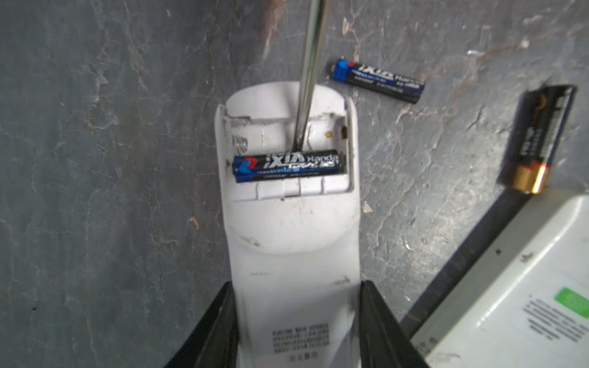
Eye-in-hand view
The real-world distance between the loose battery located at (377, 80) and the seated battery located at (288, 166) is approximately 2.4 inches.
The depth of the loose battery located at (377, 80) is 3.8 inches.
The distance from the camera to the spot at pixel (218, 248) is 5.4 inches.
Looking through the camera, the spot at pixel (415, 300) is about 4.6 inches away.
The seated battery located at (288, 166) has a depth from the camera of 3.0 inches.
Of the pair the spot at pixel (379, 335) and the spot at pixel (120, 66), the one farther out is the spot at pixel (120, 66).
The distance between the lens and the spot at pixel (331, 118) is 3.4 inches.
